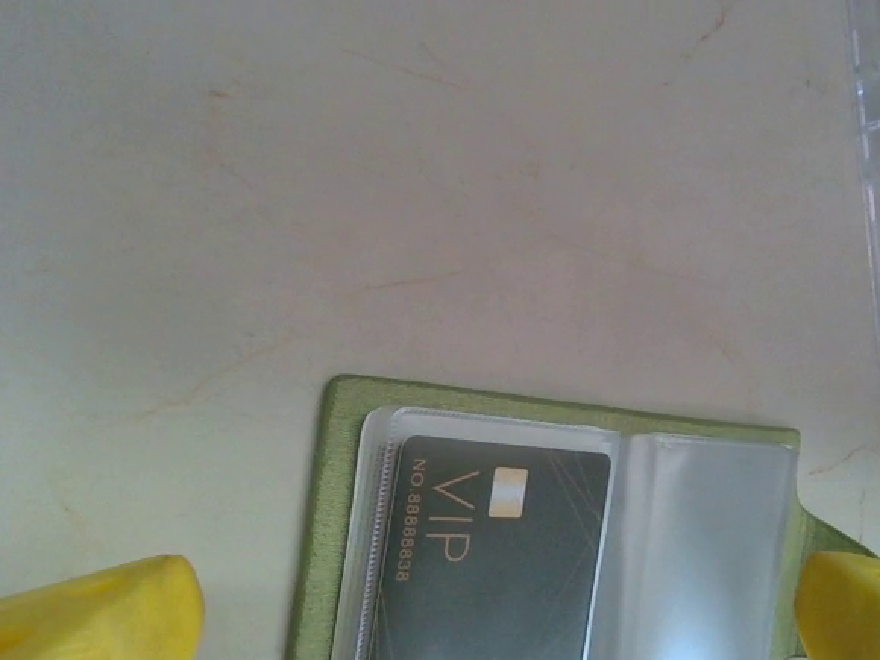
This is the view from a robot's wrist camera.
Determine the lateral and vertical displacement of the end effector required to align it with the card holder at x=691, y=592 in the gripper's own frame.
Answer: 5.8 cm right / 6.3 cm down
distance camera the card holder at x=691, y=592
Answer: about 17.3 cm
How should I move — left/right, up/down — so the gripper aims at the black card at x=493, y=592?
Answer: 0.0 cm left / 3.4 cm down
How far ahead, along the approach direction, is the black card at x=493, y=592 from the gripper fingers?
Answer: about 3.0 cm
